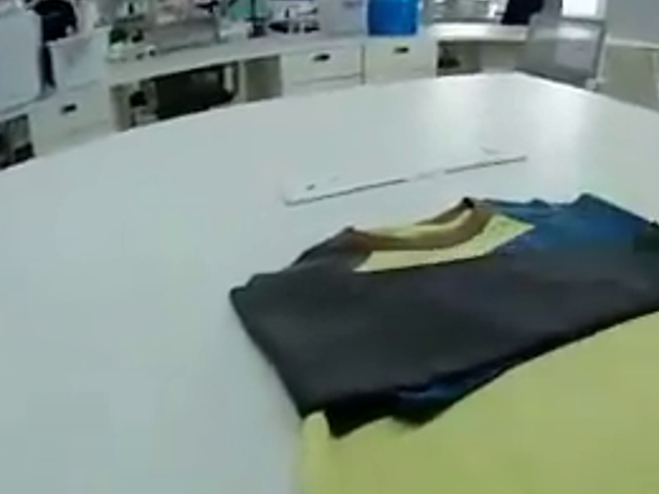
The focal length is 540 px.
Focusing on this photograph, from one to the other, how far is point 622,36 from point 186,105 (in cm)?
356.0

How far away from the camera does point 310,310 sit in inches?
13.72

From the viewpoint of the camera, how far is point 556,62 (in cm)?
259.1

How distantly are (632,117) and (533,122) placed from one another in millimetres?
222

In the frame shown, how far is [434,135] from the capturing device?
729 millimetres

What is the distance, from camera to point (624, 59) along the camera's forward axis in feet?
10.67

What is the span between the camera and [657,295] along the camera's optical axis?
0.31 m

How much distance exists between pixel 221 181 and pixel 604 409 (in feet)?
1.68

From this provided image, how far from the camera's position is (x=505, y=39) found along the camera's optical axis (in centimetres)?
282.3

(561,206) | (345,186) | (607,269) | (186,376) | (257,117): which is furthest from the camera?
(257,117)

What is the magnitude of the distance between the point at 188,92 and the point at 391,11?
1.33 metres

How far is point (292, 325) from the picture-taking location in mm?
331

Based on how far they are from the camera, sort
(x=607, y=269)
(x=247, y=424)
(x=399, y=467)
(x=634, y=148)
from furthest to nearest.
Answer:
(x=634, y=148), (x=607, y=269), (x=247, y=424), (x=399, y=467)

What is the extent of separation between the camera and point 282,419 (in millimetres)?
271

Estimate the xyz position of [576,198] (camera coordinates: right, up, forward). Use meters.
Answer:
(0.230, 0.049, 0.465)

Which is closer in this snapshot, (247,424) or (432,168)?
(247,424)

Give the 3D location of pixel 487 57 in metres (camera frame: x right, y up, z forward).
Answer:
(0.949, 1.255, 3.234)

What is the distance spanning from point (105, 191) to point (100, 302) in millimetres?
315

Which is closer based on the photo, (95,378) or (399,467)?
(399,467)

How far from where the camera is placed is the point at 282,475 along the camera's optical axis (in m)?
0.24

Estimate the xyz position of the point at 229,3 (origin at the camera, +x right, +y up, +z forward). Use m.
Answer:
(-1.367, 2.733, 5.712)

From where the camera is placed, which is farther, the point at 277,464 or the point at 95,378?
the point at 95,378

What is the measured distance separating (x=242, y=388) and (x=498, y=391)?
14.4cm
